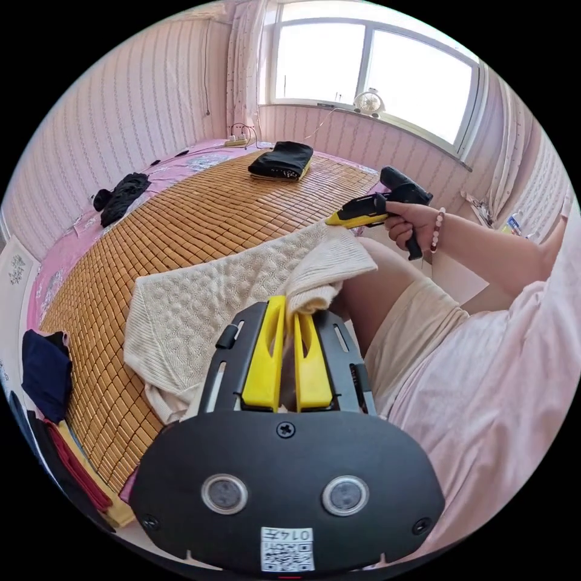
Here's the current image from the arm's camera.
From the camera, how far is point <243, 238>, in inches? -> 15.5 in.
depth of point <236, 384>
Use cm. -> 6.3 cm.
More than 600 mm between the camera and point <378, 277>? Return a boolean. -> False
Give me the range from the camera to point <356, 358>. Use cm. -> 7.6 cm.
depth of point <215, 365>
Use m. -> 0.072 m.
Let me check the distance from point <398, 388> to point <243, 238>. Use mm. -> 426 mm.
